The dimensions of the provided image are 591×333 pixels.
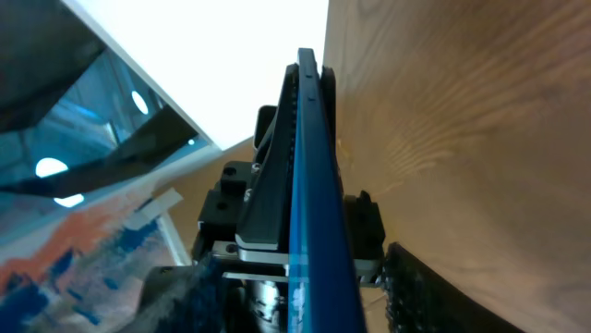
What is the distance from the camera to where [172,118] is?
72.4 cm

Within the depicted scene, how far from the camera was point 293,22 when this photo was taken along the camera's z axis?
1.826ft

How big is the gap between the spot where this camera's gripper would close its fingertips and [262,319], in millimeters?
103

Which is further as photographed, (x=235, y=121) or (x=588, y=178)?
(x=235, y=121)

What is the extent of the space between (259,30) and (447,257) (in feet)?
1.88

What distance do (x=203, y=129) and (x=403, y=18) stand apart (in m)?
0.56

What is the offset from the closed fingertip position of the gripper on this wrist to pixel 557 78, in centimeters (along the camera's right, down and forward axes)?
(21.1, -10.4, 14.1)

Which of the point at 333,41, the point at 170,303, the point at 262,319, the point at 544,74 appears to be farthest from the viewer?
the point at 333,41

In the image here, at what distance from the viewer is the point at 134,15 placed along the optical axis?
0.40 meters

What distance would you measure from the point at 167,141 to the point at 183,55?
13.90 inches

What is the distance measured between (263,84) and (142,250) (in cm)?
54.4

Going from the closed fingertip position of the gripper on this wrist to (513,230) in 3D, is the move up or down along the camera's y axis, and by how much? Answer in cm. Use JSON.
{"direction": "down", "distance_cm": 4.8}

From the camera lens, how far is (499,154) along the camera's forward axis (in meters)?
0.34

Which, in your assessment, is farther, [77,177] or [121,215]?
[121,215]

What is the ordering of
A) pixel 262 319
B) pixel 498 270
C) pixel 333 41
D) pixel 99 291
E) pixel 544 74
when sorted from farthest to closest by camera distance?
1. pixel 99 291
2. pixel 333 41
3. pixel 498 270
4. pixel 544 74
5. pixel 262 319

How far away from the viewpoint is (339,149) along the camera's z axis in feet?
3.22

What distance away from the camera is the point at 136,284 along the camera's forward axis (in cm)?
76.9

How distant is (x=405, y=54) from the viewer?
0.41 m

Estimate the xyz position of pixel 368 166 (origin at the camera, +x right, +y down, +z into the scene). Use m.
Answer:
(0.205, 0.005, 0.808)

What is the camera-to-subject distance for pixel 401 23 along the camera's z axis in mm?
387

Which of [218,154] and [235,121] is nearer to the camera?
[235,121]

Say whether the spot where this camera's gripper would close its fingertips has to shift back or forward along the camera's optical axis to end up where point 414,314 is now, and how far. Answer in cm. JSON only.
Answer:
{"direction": "back", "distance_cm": 3.3}

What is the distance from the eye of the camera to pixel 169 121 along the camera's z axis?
0.73 metres

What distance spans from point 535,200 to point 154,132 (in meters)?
0.75

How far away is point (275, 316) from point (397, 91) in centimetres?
40.7

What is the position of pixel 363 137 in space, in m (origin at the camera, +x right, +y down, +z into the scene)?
(0.175, -0.069, 0.744)

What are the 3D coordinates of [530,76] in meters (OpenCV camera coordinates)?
(0.205, -0.076, 0.255)
